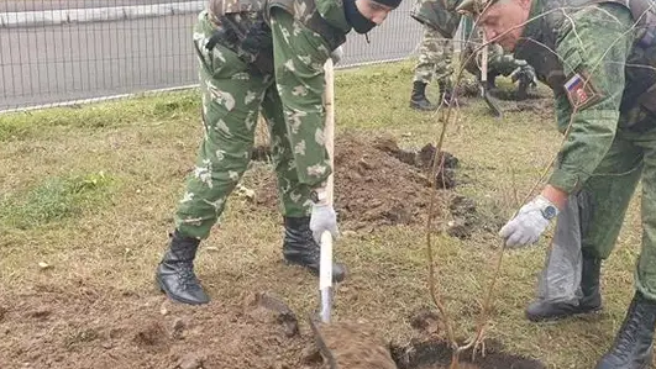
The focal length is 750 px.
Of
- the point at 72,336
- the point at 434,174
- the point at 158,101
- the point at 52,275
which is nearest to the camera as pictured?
the point at 434,174

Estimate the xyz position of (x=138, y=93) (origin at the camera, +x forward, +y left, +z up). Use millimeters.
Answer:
(6929, 1710, 831)

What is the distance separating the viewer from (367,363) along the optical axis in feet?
8.74

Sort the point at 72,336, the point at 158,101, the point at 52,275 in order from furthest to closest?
the point at 158,101, the point at 52,275, the point at 72,336

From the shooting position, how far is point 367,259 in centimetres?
382

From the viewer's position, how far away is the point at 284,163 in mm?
3521

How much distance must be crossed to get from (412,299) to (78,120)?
3490 mm

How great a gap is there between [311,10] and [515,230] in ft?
3.41

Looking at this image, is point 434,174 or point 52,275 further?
point 52,275

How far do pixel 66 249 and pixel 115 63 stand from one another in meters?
4.83

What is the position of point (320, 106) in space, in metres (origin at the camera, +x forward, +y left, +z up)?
(2.82, 0.03, 0.29)

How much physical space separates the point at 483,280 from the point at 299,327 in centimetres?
104

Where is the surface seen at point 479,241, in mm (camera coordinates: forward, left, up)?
(4121, -837, -313)

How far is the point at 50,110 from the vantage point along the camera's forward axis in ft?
20.0

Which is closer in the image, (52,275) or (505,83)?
(52,275)

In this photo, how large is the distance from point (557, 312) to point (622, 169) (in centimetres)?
73

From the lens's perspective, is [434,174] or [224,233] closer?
[434,174]

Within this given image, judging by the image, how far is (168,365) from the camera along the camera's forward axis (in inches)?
104

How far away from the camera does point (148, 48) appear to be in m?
8.79

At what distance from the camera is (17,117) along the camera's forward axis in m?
5.77

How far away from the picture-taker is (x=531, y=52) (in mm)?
2590

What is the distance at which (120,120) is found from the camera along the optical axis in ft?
19.7

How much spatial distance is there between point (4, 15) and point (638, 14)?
684cm
